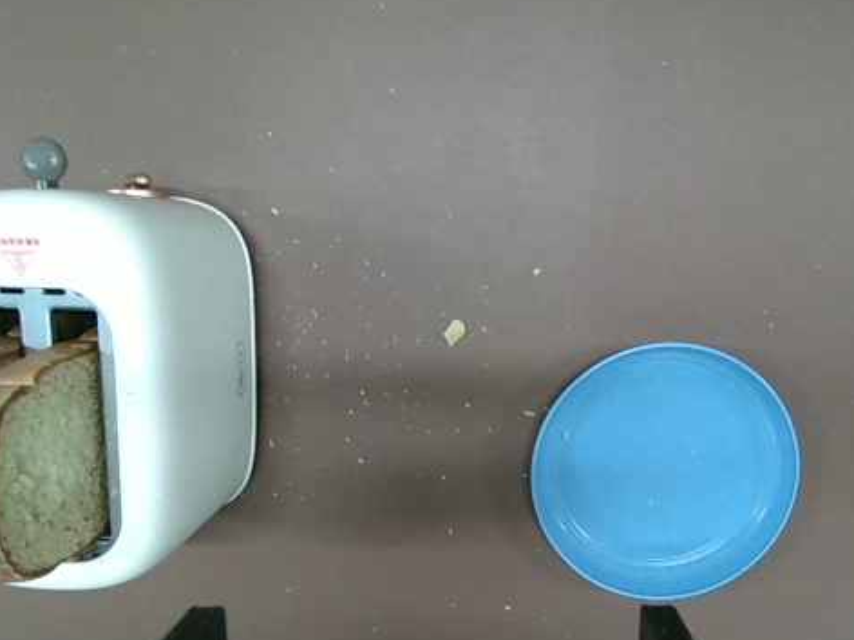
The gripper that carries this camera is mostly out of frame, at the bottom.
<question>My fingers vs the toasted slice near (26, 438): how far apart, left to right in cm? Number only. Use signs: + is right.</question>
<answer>-20.4</answer>
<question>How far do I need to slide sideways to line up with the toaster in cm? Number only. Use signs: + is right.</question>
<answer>-16.9</answer>
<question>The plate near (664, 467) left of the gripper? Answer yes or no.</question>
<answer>No.</answer>
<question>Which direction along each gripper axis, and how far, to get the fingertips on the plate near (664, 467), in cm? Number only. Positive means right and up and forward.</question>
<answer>15.1, -5.5, 36.9</answer>
